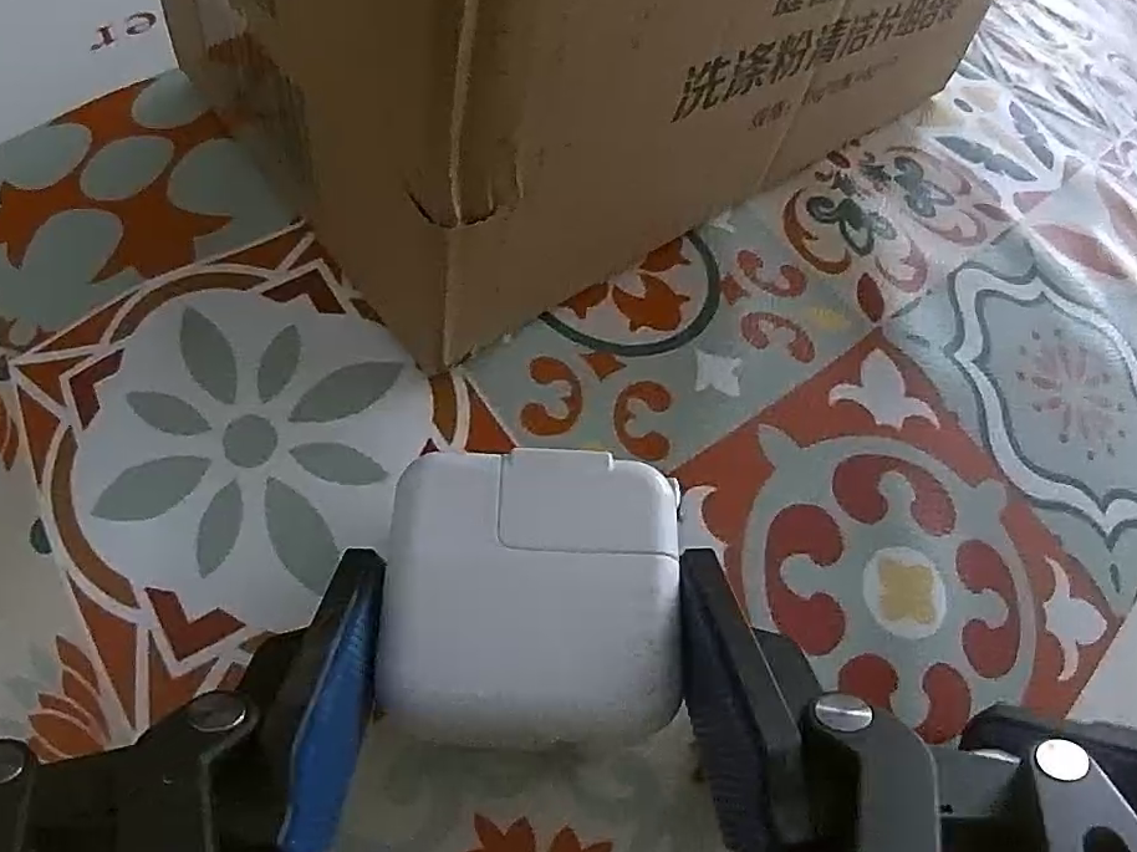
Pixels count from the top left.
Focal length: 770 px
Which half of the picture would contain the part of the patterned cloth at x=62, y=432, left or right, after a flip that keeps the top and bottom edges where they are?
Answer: right
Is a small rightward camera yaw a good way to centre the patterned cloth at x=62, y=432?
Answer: no
